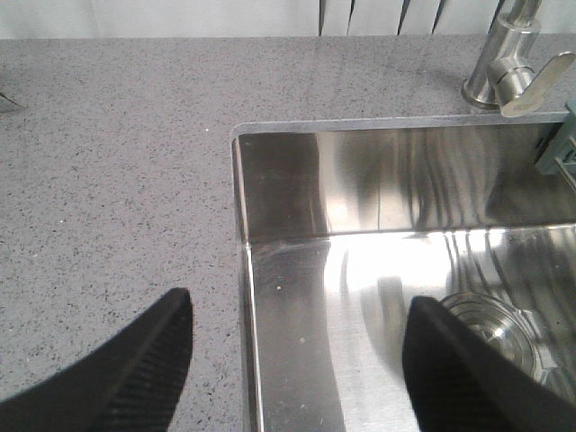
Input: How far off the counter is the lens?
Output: 29.8 cm
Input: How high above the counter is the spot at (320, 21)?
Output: 1.6 cm
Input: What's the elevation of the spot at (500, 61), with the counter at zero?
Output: 5.6 cm
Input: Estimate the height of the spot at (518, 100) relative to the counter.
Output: 4.6 cm
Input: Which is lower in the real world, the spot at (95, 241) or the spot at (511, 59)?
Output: the spot at (95, 241)
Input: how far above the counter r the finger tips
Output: 18.7 cm
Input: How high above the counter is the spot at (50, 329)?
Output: 0.0 cm
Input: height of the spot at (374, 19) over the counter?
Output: 2.0 cm
